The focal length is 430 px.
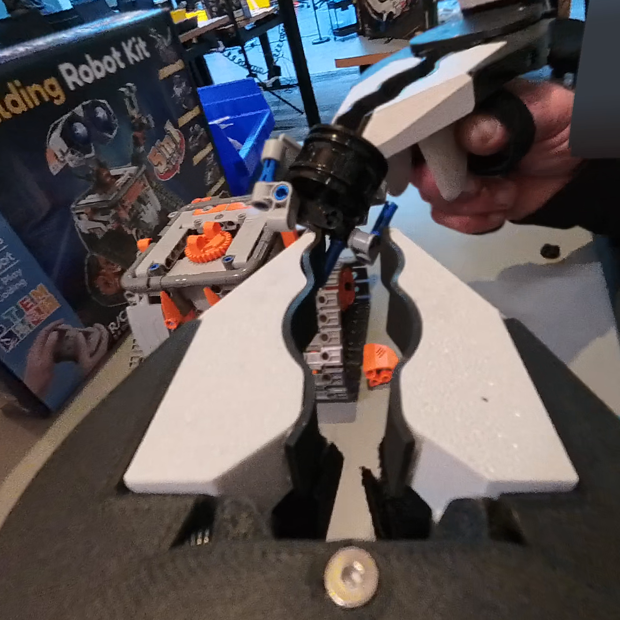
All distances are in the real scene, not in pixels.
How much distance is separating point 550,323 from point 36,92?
0.404 m

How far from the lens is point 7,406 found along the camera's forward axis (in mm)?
367

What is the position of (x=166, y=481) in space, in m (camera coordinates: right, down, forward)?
(-0.020, 0.025, 0.068)

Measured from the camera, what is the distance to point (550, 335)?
292mm

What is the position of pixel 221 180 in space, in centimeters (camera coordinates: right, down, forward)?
(-10.5, -16.1, 53.2)

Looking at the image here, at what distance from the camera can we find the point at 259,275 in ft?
0.361

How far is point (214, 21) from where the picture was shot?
2564 millimetres

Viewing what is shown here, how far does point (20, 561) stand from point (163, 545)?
0.017 m

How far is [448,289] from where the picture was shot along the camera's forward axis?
0.100 meters

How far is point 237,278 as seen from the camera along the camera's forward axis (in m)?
0.237

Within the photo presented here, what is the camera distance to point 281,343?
0.089 meters

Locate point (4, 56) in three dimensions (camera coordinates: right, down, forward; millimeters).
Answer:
(-206, -174, 305)

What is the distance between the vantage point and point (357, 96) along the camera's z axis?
7.52 inches

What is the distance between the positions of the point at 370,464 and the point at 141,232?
11.78 inches

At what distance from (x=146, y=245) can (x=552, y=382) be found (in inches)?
10.61

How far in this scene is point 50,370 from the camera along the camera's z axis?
14.02 inches
